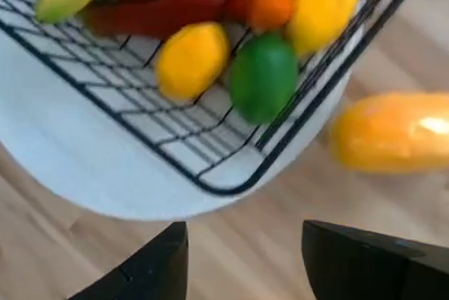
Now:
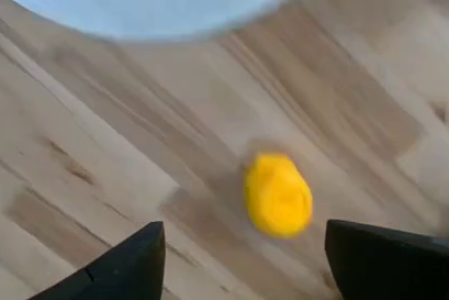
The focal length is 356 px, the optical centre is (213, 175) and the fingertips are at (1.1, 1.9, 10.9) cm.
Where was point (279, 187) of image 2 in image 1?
out of view
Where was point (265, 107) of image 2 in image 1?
[246, 278]
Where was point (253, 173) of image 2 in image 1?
out of view
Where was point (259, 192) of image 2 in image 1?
out of view
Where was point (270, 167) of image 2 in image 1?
out of view
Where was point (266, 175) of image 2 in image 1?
out of view
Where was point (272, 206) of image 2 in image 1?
out of view
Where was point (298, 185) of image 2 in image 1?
out of view
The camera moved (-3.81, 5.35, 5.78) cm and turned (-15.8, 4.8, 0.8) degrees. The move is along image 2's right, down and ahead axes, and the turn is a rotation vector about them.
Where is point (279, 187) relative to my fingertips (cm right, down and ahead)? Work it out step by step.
In image 1: out of view, so can't triangulate
Depth ~ 25.3 cm
Right of the camera = (x - centre x) * depth / focal length = (279 - 213) * 25.3 / 356 = 4.7 cm
Down from the camera = (y - centre y) * depth / focal length = (187 - 175) * 25.3 / 356 = 0.9 cm
From the fingertips = (right, down, depth) - fingertips = (4.7, 0.9, 25.3) - (1.1, 1.9, 10.9) = (3.6, -1.0, 14.4) cm
Between the fingers? no
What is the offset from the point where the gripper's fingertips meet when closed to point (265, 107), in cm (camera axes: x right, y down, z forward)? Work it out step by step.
In image 1: (246, 278)
Lens distortion: small
With the camera's turn undone = (246, 278) rotated by (15.8, -4.8, -0.8) degrees = (216, 177)
Shift in y = 177 - 107 = 70 px
Pixels from centre = 177 - 175 = 2 px
Depth = (focal length * move down - pixels from centre * move ahead) / shift = (356 * 5.35 - 2 * 5.78) / 70 = (1904.6 - 11.56) / 70 = 1893.04 / 70 = 27.0 cm
Right of the camera = (x - centre x) * depth / focal length = (265 - 213) * 27.0 / 356 = 3.9 cm
Down from the camera = (y - centre y) * depth / focal length = (107 - 175) * 27.0 / 356 = -5.2 cm
From the fingertips = (right, down, depth) - fingertips = (3.9, -5.2, 27.0) - (1.1, 1.9, 10.9) = (2.8, -7.1, 16.1) cm
Between the fingers? no
